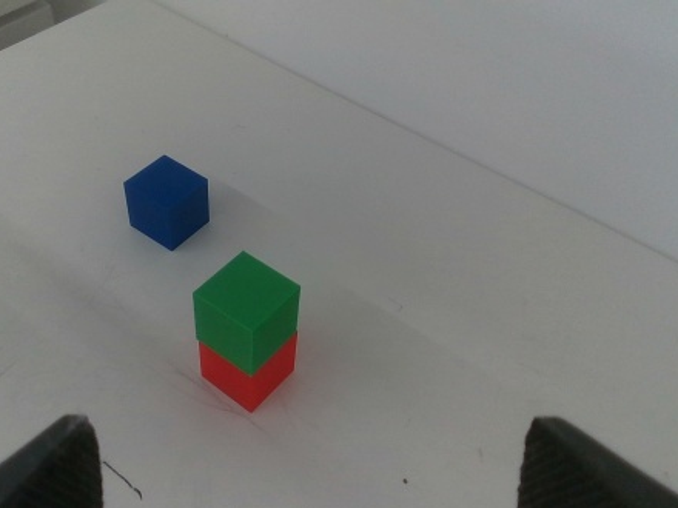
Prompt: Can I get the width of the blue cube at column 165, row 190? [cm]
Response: 7.4 cm

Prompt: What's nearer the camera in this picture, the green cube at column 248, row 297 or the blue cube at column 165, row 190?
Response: the green cube

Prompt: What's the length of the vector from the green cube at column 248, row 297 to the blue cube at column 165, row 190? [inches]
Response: 6.9 in

